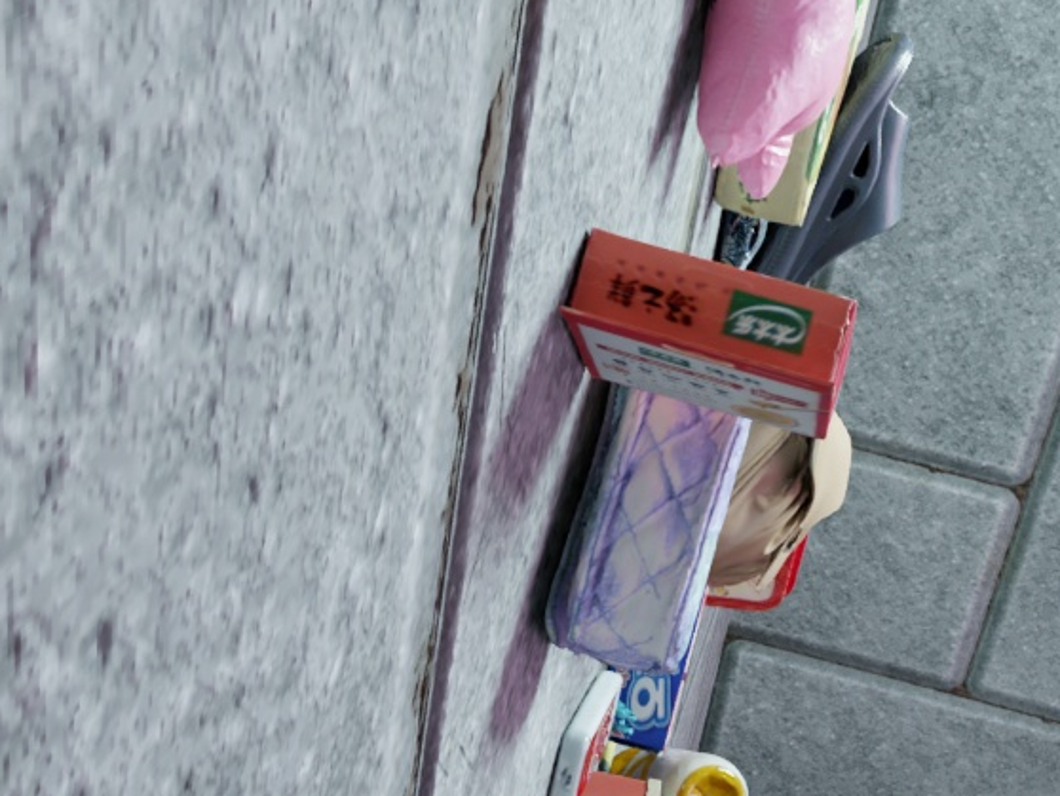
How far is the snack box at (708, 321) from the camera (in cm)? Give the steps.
Endpoints: (567, 295), (845, 372)
Physical size: about 12.0 cm
Size in pixels = sqrt((845 - 567)^2 + (372 - 295)^2) = 288 px
Focal length: about 1740 px
Distance = focal length * physical size / size in pixels = 1740 * 12.0 / 288 = 72.5 cm
